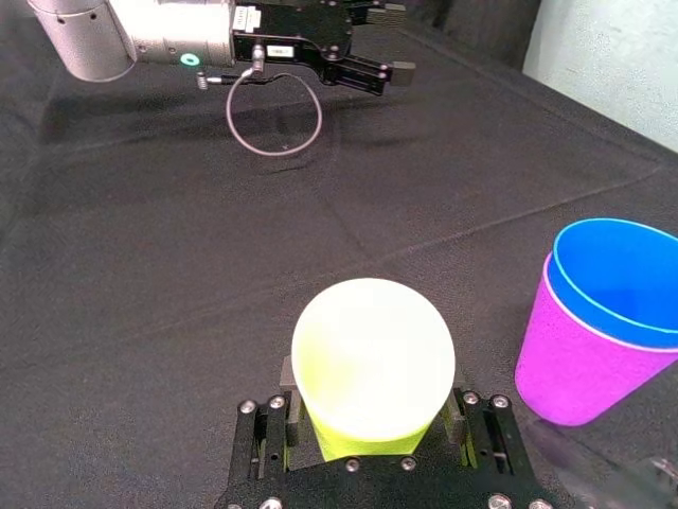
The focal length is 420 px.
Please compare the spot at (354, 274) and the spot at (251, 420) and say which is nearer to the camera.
spot at (251, 420)
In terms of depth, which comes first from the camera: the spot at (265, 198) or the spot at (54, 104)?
spot at (265, 198)
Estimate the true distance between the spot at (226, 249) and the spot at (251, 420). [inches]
7.2
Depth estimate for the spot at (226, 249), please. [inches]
12.3
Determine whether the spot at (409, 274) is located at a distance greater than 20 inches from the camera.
nope
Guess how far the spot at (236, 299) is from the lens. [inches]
10.9
